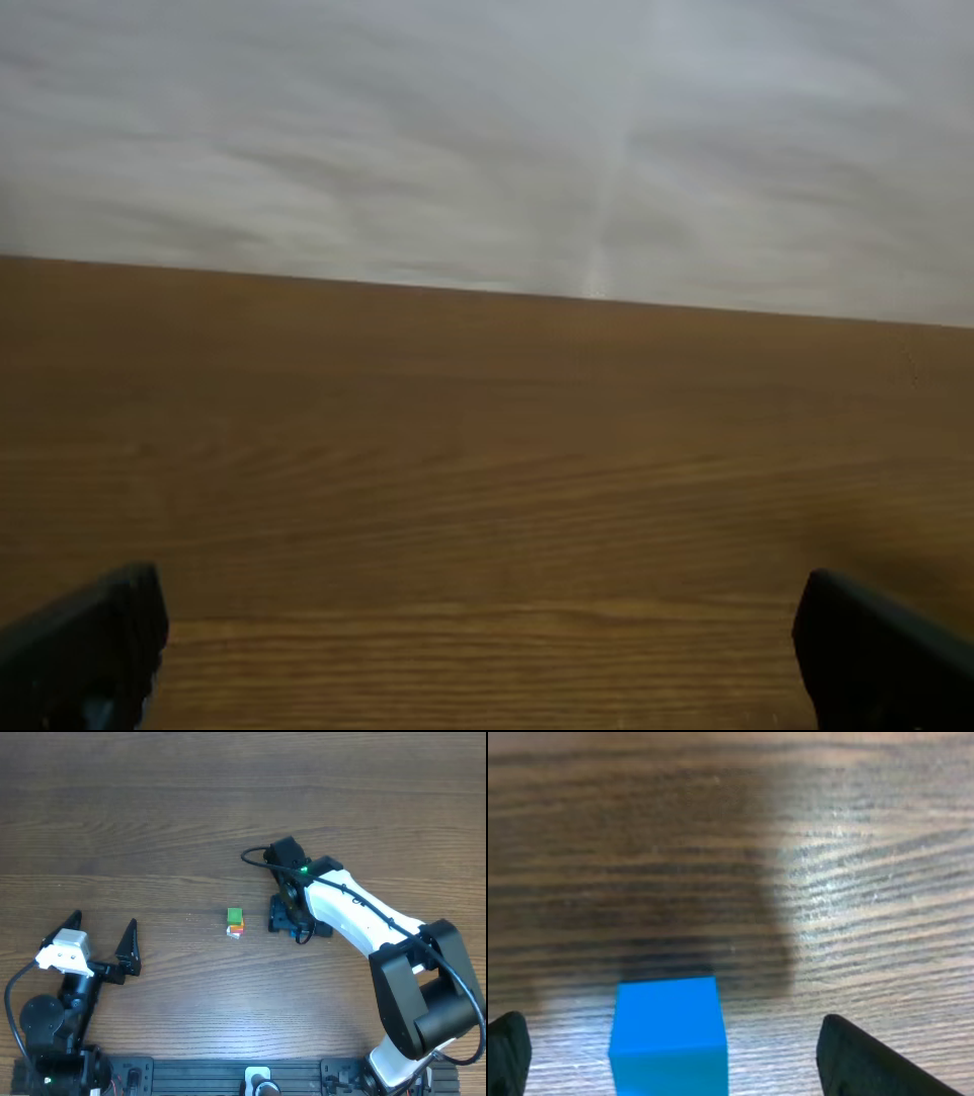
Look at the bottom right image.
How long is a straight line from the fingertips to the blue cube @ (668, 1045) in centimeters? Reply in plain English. Around 1.5 centimetres, I'd say.
